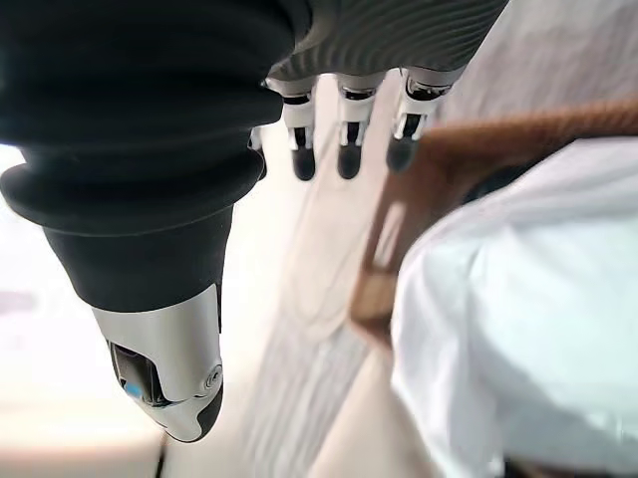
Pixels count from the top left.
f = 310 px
Operator: Is the distance from the camera to point column 172, row 328 greater than the distance to point column 311, row 225? (Y/N)
Robot: N
Operator: Could you work out the distance between point column 172, row 328 and point column 389, row 268? Roughly is fine.
Robot: 41cm
Operator: I need to know which of point column 286, row 83 and point column 423, row 363 is farther from the camera.
Robot: point column 423, row 363
Operator: what is distance of point column 389, row 268 to the camera
Roughly is fine.
Robot: 46cm
Operator: Distance of point column 132, row 372 from the lens? Roughly is fine.
Robot: 9cm
